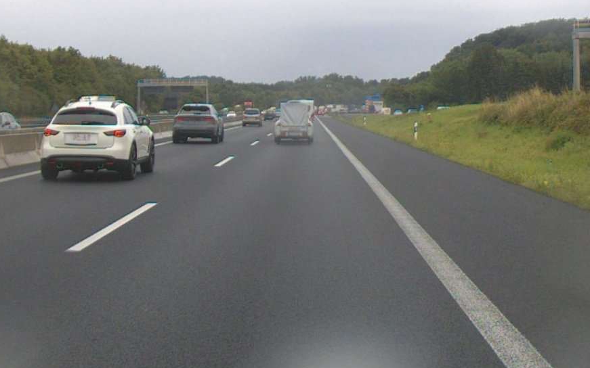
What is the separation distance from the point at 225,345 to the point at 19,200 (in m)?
11.9

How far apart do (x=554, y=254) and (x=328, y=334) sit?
5067 millimetres

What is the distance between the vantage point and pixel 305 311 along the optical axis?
8.59 m

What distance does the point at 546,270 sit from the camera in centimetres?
1092

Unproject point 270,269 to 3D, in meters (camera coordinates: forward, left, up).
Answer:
(10.59, 0.23, -0.78)

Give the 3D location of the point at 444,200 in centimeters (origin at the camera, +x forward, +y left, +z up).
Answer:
(1913, -261, -27)

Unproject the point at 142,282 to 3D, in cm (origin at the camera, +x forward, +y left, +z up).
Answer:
(980, 134, -83)

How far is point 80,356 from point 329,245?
6.11 m

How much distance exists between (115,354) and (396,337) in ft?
6.18

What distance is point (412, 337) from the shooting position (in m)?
7.59

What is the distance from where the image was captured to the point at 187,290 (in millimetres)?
9332

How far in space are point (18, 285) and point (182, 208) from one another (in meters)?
7.54

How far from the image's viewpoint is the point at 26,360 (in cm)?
687

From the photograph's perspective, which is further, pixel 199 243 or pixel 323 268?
pixel 199 243

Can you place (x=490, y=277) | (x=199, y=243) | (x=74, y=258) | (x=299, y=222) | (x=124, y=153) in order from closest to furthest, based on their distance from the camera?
(x=490, y=277), (x=74, y=258), (x=199, y=243), (x=299, y=222), (x=124, y=153)

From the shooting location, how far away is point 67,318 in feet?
26.8

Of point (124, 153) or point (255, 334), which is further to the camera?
point (124, 153)

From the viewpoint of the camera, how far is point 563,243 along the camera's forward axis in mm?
13093

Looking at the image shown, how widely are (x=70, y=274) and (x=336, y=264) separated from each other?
2.59 metres

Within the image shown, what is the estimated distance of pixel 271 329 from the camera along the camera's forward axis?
25.6ft

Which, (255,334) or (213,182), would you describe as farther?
(213,182)

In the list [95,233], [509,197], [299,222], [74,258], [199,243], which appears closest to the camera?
[74,258]

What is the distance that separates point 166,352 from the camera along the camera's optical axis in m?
7.15
